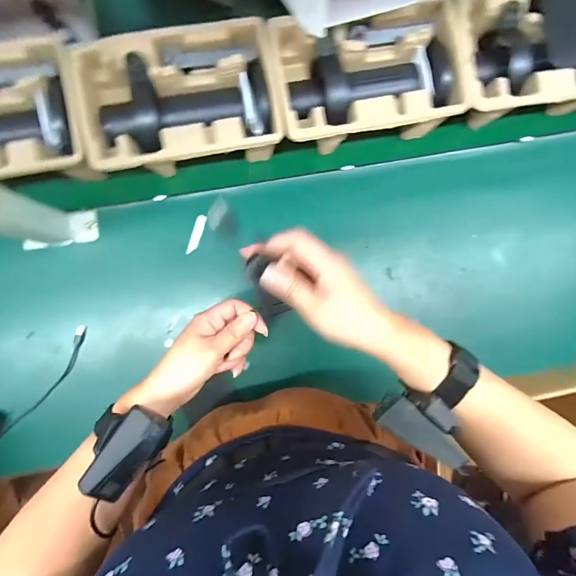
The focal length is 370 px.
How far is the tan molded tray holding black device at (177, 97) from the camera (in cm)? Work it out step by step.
Opposite edges: (80, 114), (277, 87)
Actual span ≈ 24.2 cm
Apparent span = √((277 − 80)² + (114 − 87)²) = 199 px
Depth = focal length × actual span ÷ apparent span = 370 × 24.2 ÷ 199 = 45.0 cm
